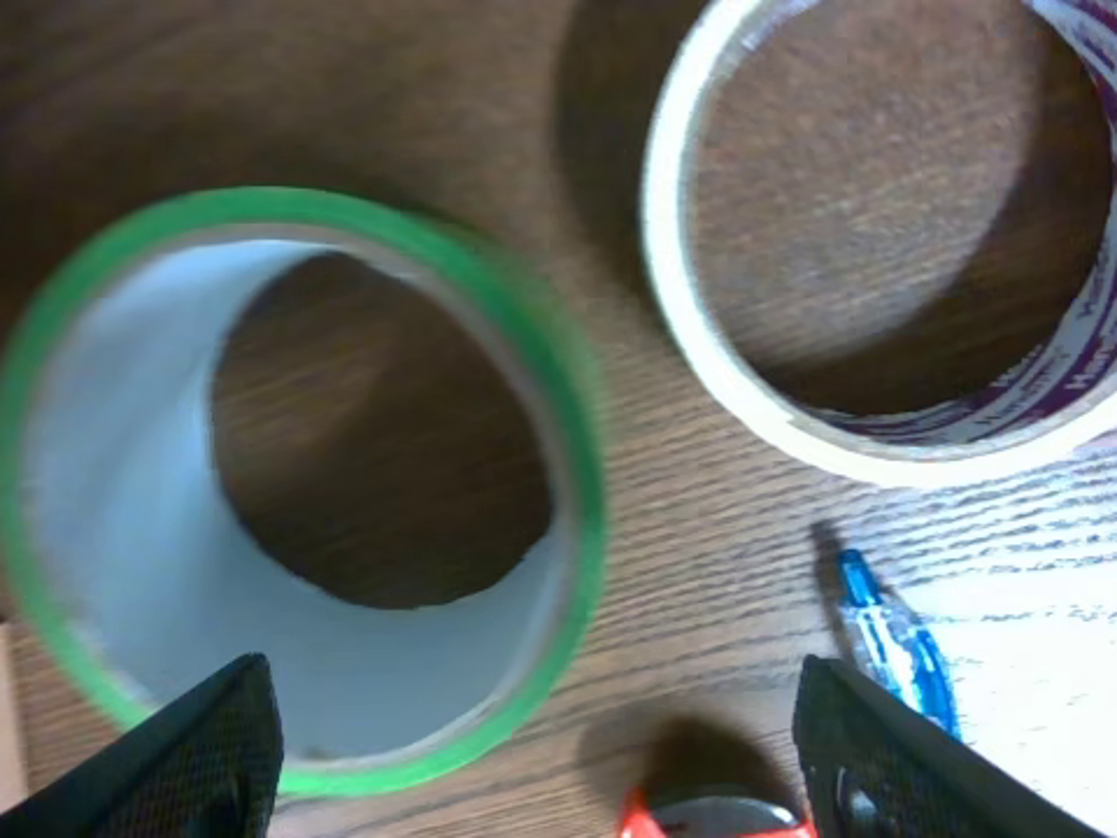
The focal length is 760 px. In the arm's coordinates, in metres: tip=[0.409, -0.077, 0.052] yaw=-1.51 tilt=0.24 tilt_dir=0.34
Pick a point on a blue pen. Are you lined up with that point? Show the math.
Blue pen: at (899, 655)
Where the gripper would land: (547, 650)
Gap right in the image ~ 0.065 m
Gap up in the image ~ -0.020 m
Image right, in the arm's axes = (cos(yaw), sin(yaw)) = (cos(-1.51), sin(-1.51)) = (0.061, -0.998)
Image up, in the arm's axes = (-sin(yaw), cos(yaw)) = (0.998, 0.061)
Move = gap right * image right + gap up * image up = 0.065 * (0.061, -0.998) + (-0.020) * (0.998, 0.061) = (-0.016, -0.066) m
Target = tip + move = (0.409, -0.077) + (-0.016, -0.066) = (0.393, -0.143) m
Distance to move = sqrt((-0.016)**2 + (-0.066)**2) = 0.068 m
Lined up (within 0.02 m)? 0.068 >= 0.02, so no
